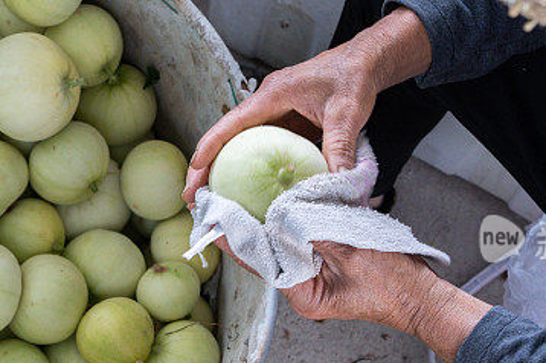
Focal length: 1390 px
Operator: What's the distance from my viewpoint to the single melon in hand at x=263, y=167? I need it in cm. Number only.
Robot: 98.3
Operator: Please check if the single melon in hand at x=263, y=167's width goes beyond 3 centimetres.
Robot: Yep.
Operator: Give an estimate of the distance between the white cloth rag at x=305, y=223 and the single melon in hand at x=263, y=167. I need it in cm. Number only.
Robot: 7.2
